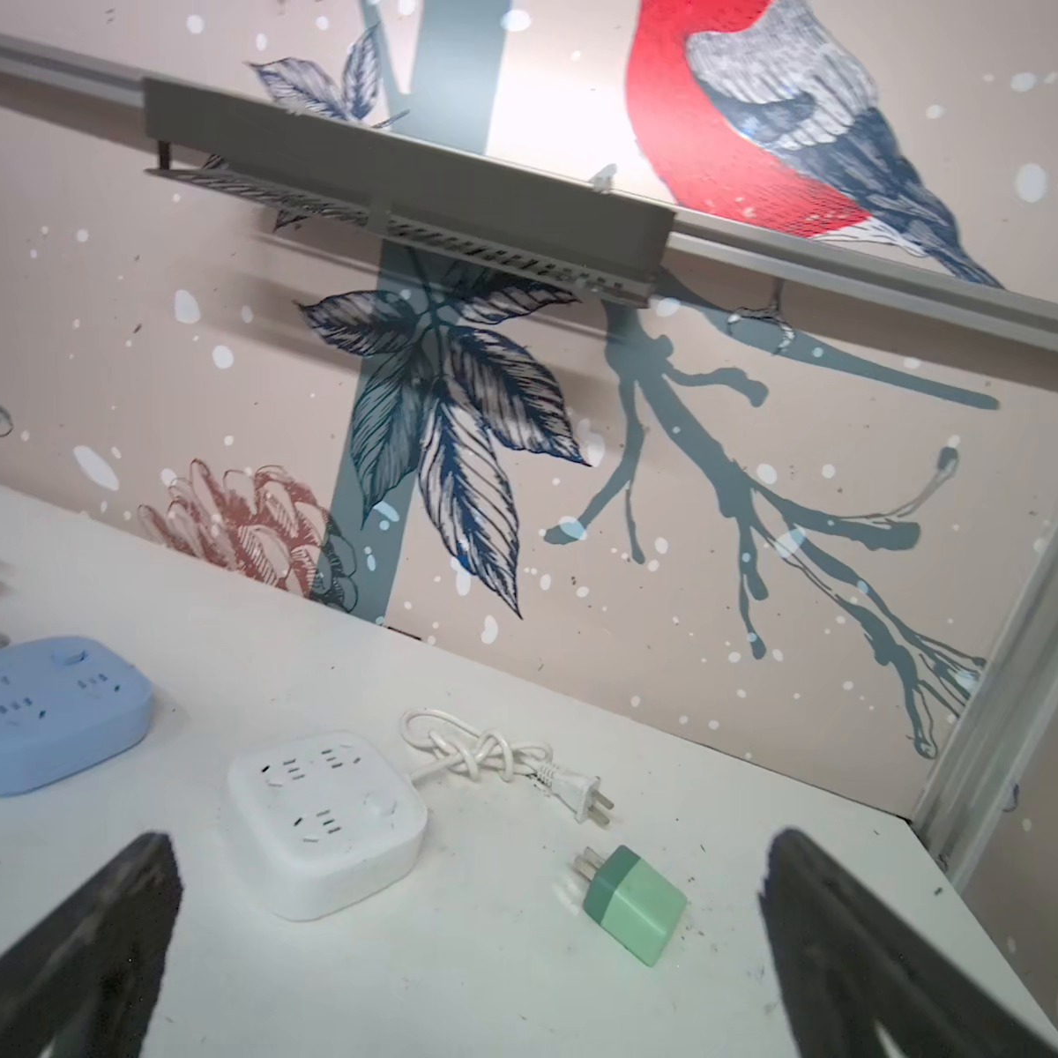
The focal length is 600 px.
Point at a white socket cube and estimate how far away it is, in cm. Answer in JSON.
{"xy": [330, 821], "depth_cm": 32.0}
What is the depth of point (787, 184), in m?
0.515
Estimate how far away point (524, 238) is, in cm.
41.0
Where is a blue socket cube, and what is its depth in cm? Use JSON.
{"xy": [36, 711], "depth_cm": 33.2}
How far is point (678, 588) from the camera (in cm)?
59.1
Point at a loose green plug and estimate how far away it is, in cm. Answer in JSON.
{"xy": [636, 902], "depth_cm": 33.2}
